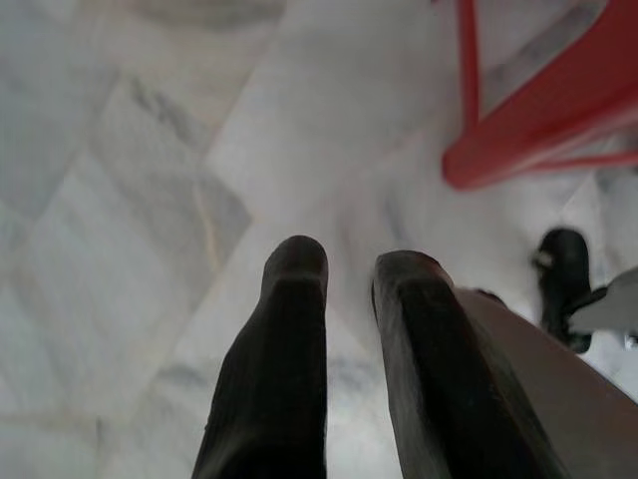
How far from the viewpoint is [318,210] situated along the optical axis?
25.54 inches

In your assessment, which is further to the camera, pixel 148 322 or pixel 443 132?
pixel 148 322

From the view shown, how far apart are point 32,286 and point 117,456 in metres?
0.340

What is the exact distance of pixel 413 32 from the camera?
61.6 centimetres

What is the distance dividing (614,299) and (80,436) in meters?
0.876

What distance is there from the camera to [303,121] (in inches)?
25.36

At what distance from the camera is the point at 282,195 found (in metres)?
0.654

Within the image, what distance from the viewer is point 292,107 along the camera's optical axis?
64.5cm

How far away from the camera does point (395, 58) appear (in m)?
0.621

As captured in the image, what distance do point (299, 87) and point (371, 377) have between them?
0.480 m

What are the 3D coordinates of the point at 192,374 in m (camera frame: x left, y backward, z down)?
(0.222, -0.693, 0.233)

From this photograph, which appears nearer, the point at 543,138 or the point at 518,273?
the point at 543,138

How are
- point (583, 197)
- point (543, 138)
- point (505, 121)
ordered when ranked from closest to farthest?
point (543, 138) < point (505, 121) < point (583, 197)

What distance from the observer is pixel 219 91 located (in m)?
0.658

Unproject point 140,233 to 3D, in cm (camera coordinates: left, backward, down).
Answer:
(31.0, -68.8, -1.0)

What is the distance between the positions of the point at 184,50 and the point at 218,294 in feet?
1.332

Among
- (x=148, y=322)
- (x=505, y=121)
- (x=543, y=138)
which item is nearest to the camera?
(x=543, y=138)

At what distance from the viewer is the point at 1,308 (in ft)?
2.398

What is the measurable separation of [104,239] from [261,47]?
41.9 centimetres

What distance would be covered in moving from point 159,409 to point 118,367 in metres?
0.104

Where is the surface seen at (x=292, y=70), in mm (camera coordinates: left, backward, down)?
(47, -643, -267)

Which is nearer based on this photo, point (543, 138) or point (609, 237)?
point (543, 138)

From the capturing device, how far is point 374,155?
633 millimetres
